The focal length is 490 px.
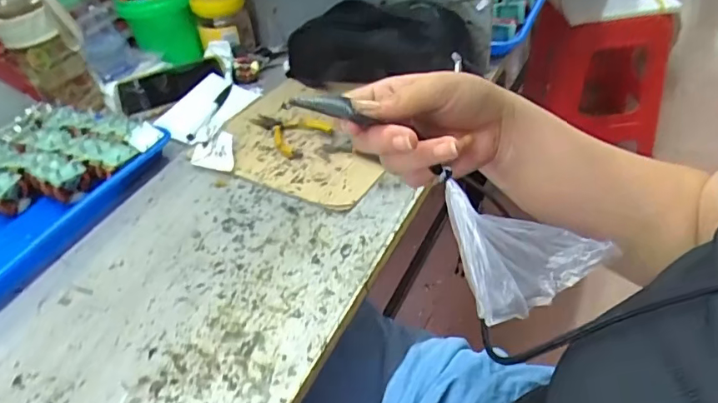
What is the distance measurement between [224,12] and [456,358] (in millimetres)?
639

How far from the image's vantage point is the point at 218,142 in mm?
611

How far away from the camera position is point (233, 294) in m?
0.451

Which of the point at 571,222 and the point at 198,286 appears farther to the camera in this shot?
the point at 198,286

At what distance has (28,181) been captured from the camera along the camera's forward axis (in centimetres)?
58.7

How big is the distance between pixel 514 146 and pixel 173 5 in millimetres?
631

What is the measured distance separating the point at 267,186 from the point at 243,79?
0.257 m

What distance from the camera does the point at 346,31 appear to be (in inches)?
25.73

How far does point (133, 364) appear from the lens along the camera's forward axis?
410mm

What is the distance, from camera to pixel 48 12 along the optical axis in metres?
0.680

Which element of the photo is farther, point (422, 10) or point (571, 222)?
point (422, 10)

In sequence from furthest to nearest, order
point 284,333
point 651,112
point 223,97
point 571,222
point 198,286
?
point 651,112
point 223,97
point 198,286
point 284,333
point 571,222

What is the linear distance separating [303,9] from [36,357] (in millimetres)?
580

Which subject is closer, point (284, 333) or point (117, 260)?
point (284, 333)

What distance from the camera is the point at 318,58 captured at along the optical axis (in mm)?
704

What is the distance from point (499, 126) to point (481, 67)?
1.211ft

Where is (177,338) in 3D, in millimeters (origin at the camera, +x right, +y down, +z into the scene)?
(-156, 118, 423)

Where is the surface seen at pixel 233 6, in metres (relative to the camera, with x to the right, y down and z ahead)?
(-0.203, -0.315, 0.807)

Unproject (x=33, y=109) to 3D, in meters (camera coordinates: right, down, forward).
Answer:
(-0.452, -0.128, 0.698)

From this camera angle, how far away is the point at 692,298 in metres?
0.215

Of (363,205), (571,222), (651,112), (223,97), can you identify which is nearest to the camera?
(571,222)

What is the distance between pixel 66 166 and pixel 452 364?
0.475 meters

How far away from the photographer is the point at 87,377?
1.334 ft
